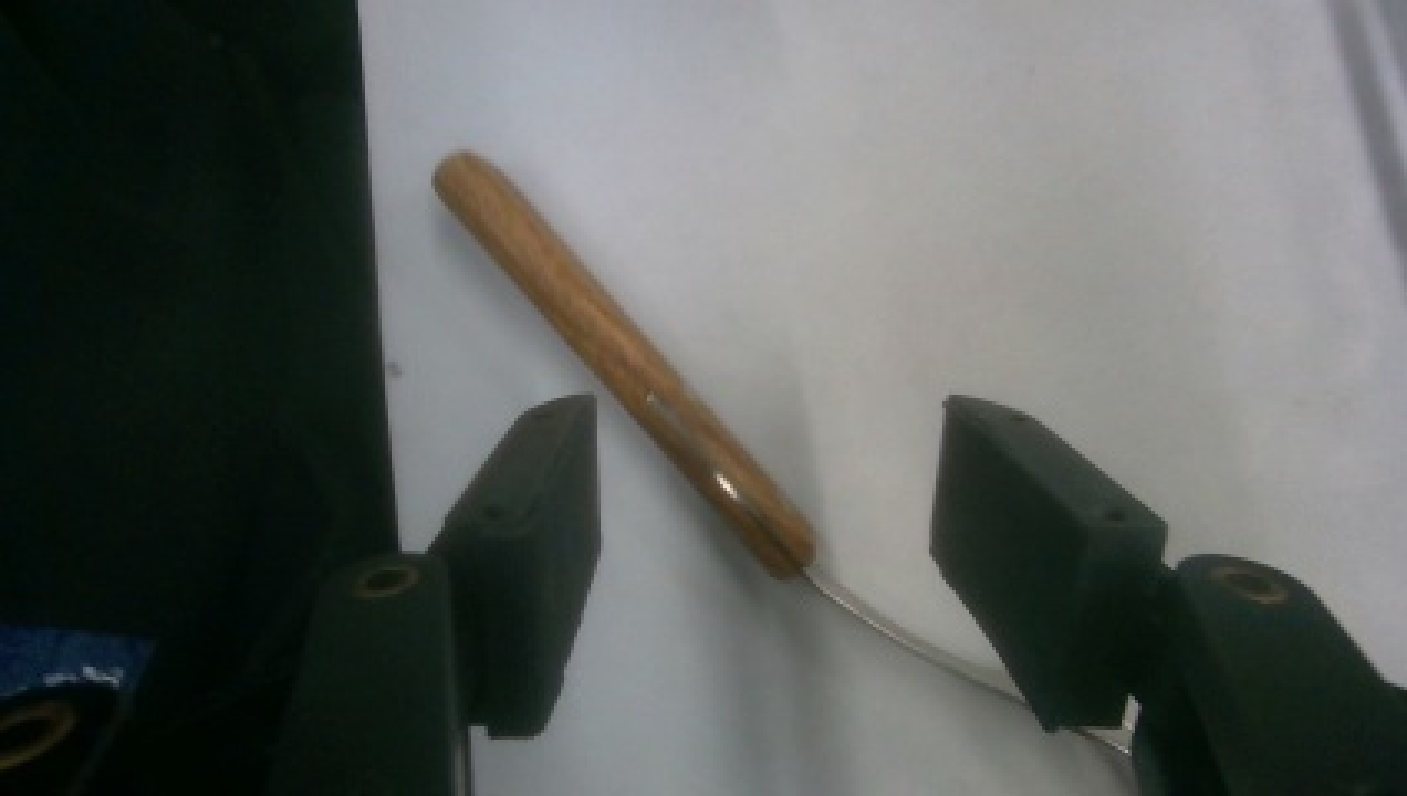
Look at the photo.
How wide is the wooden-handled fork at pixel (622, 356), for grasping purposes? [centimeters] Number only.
1.1
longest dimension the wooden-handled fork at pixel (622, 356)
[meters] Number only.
0.101
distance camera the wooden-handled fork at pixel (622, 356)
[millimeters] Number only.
135
